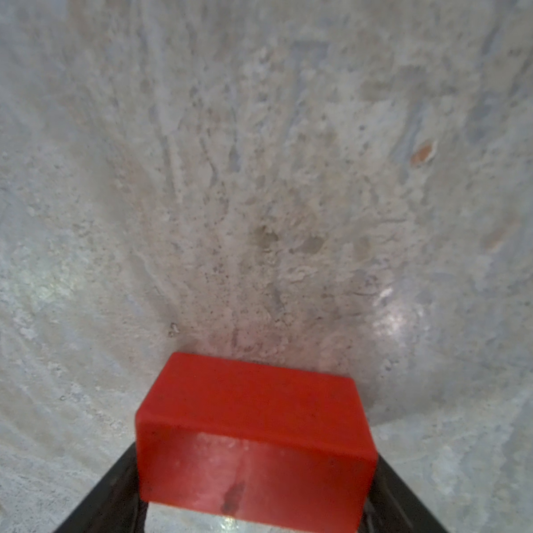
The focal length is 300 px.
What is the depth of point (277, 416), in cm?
7.9
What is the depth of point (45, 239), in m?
0.094
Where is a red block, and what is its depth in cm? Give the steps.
Pixel: (253, 405)
Edge pixels: (135, 423), (376, 463)
Size in the image = sqrt((376 - 135)**2 + (463 - 423)**2) = 244 px
Physical size ~ 6.0 cm
Distance from the camera = focal length * physical size / size in the image = 300 * 6.0 / 244 = 7.4 cm
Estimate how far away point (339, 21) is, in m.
0.067
